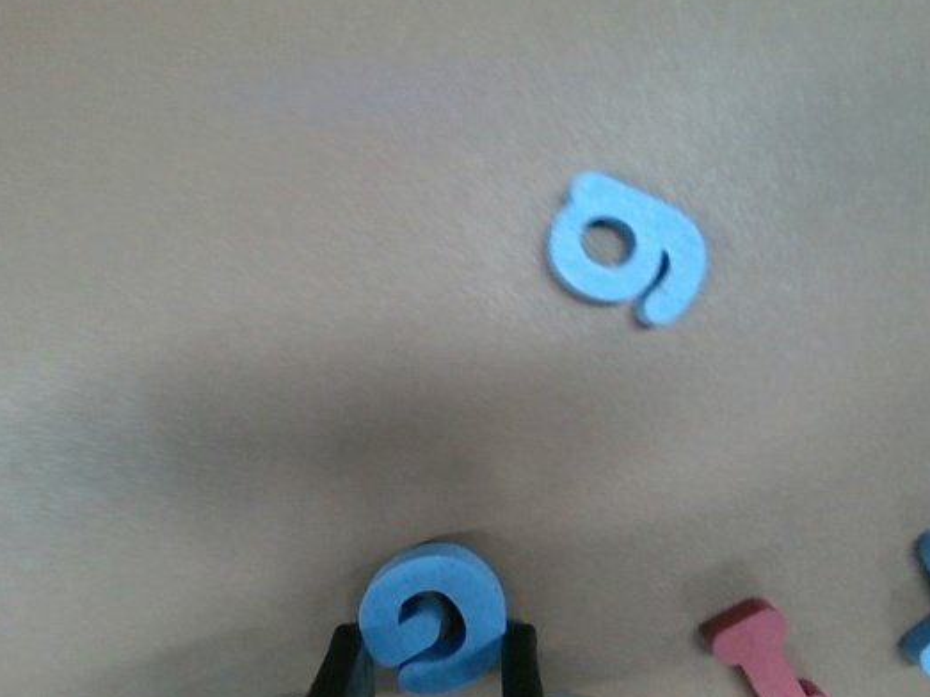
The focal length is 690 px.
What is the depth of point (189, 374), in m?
0.153
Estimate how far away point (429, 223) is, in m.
0.148
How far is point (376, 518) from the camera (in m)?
0.156
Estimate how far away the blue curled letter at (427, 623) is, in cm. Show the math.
Real size ≈ 3.2 cm
Opposite edges: (374, 662), (497, 574)
Apparent size = √((497 − 374)² + (662 − 574)²) = 151 px
Depth = focal length × real size / apparent size = 690 × 3.2 / 151 = 14.6 cm
